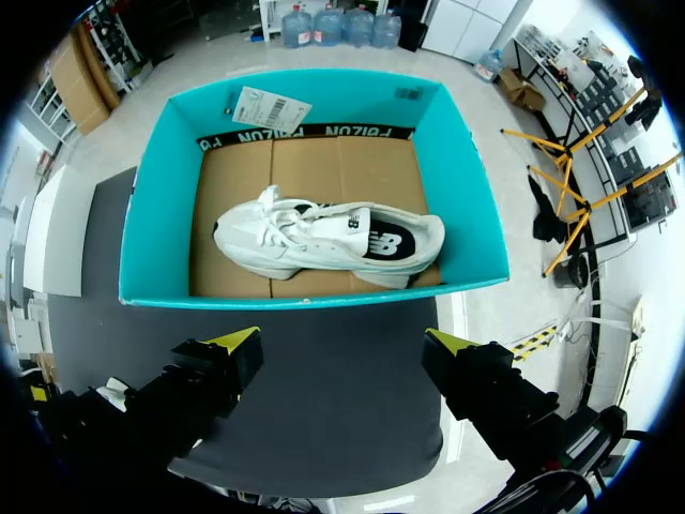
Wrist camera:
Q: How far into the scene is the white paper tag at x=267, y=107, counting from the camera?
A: 27.4 cm
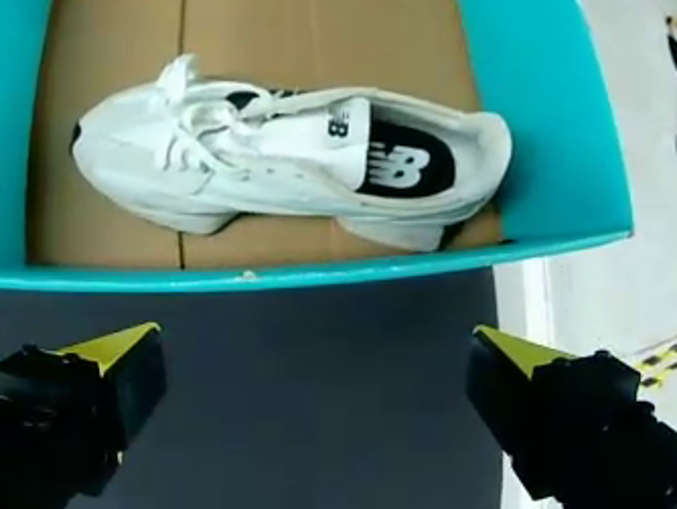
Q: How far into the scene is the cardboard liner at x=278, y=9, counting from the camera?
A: 32.2 cm
